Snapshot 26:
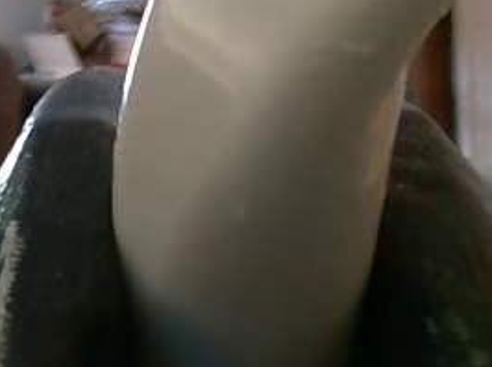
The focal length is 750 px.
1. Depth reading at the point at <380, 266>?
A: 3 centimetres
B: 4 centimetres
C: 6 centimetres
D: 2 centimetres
C
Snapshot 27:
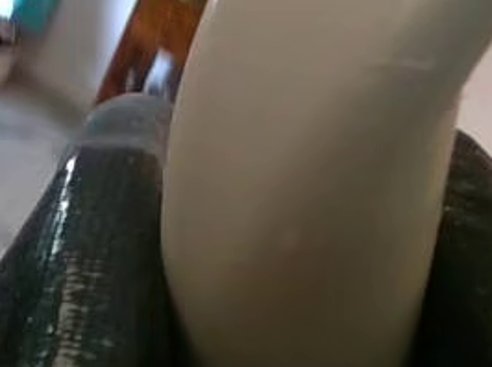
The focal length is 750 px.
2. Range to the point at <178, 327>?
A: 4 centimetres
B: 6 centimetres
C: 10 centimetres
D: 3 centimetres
B
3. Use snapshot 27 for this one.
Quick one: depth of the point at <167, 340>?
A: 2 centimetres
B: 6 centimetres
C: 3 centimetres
B
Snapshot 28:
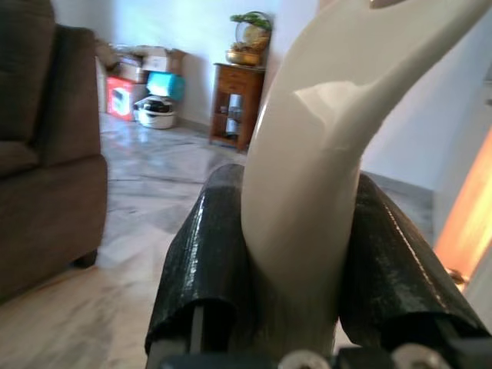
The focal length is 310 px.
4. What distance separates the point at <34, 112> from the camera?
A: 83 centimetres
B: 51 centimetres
A
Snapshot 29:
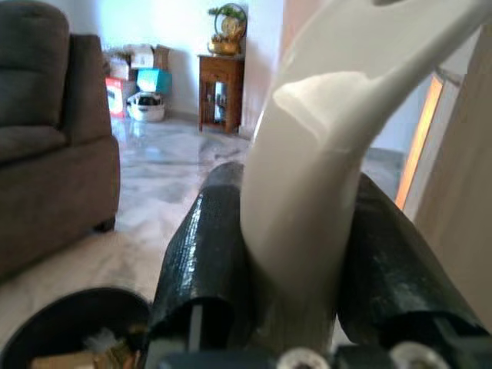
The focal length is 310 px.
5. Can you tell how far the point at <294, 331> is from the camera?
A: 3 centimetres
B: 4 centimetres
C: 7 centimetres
C
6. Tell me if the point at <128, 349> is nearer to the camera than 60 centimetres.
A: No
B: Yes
A
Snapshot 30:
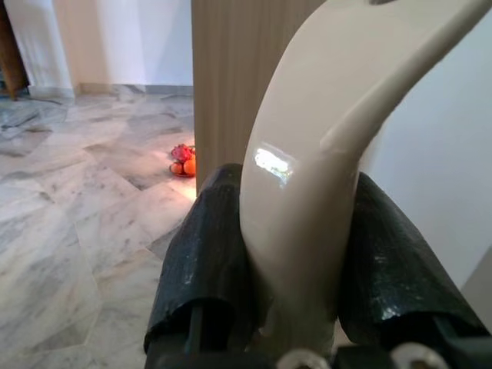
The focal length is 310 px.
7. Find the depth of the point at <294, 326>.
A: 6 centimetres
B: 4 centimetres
A
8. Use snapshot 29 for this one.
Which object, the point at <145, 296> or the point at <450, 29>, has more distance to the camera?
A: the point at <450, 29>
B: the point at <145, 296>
B
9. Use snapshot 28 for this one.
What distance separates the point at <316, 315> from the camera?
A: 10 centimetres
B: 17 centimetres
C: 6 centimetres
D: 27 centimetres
C
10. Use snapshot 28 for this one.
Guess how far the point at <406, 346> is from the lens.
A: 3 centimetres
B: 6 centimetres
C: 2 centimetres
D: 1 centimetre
B
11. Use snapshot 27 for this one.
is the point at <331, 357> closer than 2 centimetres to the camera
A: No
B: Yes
A
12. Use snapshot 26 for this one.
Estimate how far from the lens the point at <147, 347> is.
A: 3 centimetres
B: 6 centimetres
B
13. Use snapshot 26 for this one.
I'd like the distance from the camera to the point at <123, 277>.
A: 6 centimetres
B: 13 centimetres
A
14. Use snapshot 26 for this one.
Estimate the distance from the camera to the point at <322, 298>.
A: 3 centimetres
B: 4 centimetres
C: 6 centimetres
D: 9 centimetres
C
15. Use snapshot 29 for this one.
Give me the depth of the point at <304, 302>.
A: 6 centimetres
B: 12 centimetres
A
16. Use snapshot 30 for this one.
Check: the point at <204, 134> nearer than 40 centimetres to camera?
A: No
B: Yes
A
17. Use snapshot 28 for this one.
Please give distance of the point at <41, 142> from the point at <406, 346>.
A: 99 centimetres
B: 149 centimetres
A
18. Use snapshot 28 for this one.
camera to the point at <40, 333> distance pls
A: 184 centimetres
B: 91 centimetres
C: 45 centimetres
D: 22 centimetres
B
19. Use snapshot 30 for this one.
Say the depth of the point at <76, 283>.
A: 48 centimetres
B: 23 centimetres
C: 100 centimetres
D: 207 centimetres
C
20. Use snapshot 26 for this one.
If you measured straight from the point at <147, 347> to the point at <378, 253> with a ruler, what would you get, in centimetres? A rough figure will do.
2 centimetres
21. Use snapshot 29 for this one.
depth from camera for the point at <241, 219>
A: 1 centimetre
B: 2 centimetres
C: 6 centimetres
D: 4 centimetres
C
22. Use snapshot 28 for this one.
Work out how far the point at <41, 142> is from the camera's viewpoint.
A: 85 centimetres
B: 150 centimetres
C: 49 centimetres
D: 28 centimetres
A
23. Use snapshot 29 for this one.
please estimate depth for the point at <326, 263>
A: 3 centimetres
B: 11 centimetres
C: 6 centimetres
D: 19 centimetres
C
